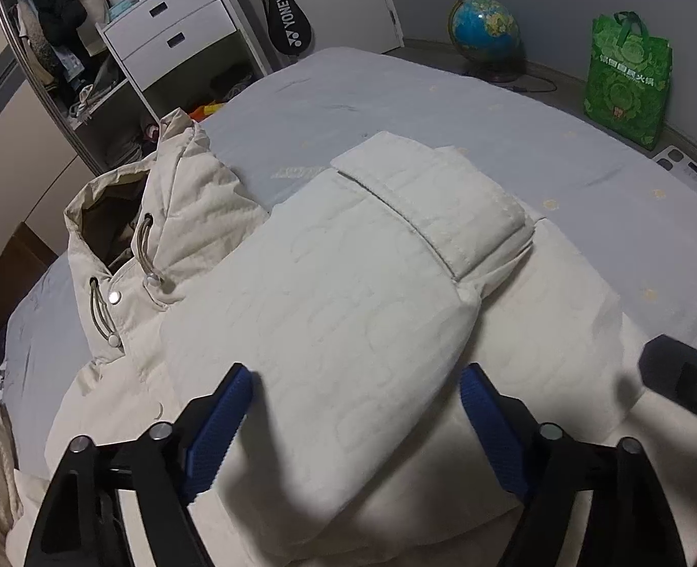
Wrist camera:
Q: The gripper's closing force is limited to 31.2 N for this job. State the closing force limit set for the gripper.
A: 31.2 N
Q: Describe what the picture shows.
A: A cream hooded jacket lies partly folded on a bed with a grey cover, with two dark gripper jaws in front and drawers, a globe and a green bag in the background.
Q: Which has the larger depth value, the globe near (484, 30) or point (491, 71)?
A: point (491, 71)
Q: From the camera's point of view, how much farther is the bed near (407, 91) than the hood near (153, 198) (metres)? Digits only.
A: 0.172
Q: what is distance of the folded sleeve near (356, 280) to the camera
Use metres. Digits only.
A: 0.128
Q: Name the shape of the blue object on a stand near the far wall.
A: round, like a ball
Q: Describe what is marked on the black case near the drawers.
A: white YONEX lettering
